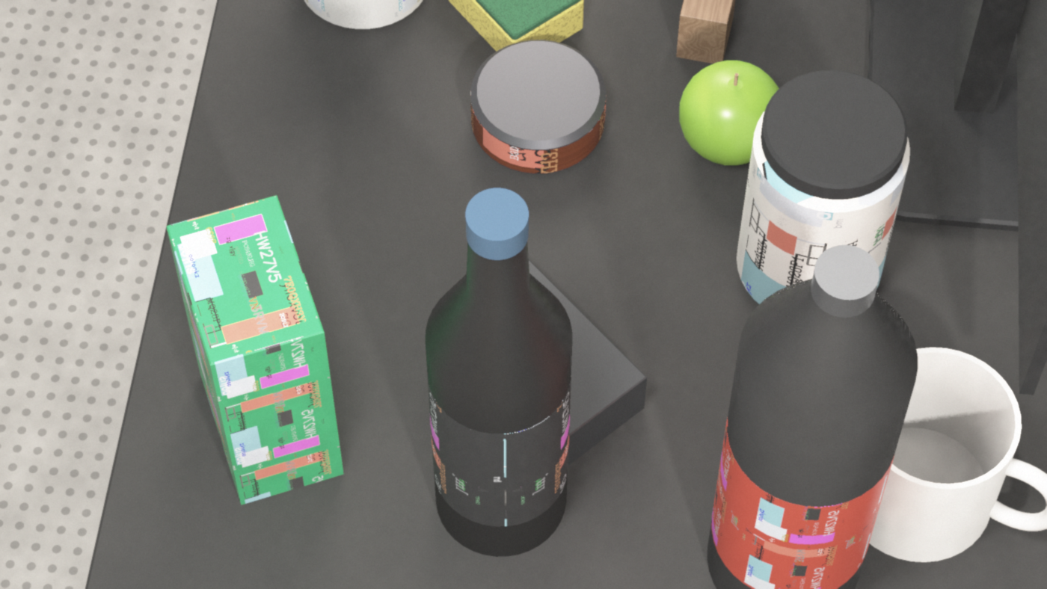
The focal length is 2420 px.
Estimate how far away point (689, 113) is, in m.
1.490
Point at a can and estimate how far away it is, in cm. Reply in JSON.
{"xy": [538, 106], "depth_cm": 150.4}
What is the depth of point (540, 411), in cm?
124.7
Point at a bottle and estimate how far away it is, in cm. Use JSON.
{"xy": [499, 389], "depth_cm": 122.0}
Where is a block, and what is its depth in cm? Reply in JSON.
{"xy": [704, 29], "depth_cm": 153.6}
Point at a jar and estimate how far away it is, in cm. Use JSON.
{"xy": [820, 178], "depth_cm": 133.9}
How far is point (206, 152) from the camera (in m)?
1.528
